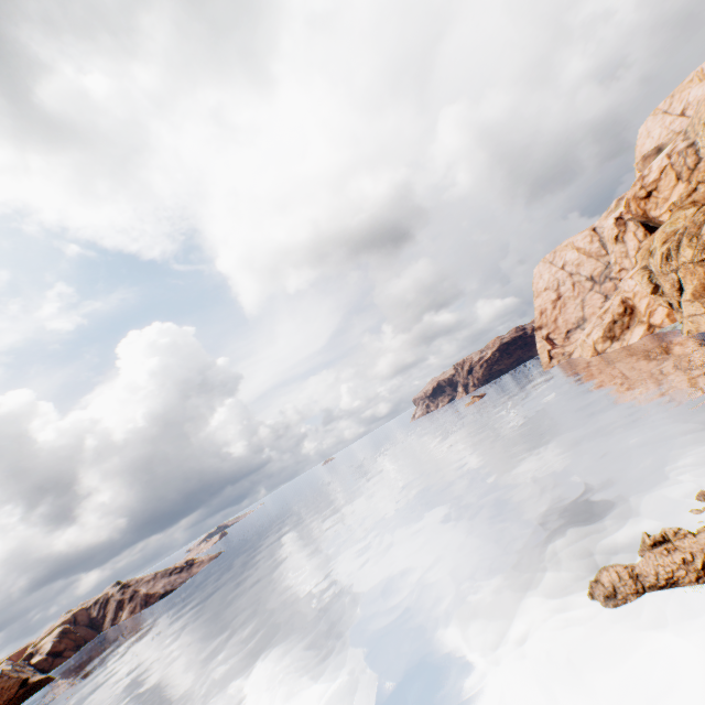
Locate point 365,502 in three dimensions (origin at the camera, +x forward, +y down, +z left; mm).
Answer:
(66438, 28340, -2388)

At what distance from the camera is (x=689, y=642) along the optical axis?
1245 cm

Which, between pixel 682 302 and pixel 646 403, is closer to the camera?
pixel 646 403

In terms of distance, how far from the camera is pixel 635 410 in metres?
34.8

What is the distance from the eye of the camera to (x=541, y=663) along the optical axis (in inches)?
587

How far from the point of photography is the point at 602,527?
68.8ft

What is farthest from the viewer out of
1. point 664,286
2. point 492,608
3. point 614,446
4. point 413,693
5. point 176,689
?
point 664,286

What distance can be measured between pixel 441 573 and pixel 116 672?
59.2 m

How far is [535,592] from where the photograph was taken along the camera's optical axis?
749 inches

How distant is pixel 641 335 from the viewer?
211 ft

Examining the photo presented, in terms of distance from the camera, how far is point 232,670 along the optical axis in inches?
1226

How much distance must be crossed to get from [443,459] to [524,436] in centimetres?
1845

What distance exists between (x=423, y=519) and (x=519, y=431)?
21.8 m

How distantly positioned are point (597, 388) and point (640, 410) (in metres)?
17.1

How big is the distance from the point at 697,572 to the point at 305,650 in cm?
2594

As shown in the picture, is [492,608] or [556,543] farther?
[556,543]

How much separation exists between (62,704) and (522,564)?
74.7 m

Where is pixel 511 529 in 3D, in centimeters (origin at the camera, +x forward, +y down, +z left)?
(2670, 1339, -1206)

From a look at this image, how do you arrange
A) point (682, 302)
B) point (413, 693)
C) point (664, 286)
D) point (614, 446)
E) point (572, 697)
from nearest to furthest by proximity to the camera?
point (572, 697) → point (413, 693) → point (614, 446) → point (682, 302) → point (664, 286)

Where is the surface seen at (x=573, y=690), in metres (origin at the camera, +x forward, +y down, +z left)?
(13.16, 12.61, -8.25)

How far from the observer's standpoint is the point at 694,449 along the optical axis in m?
23.0

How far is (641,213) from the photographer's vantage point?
68.0 m

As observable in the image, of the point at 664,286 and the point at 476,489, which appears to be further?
the point at 664,286
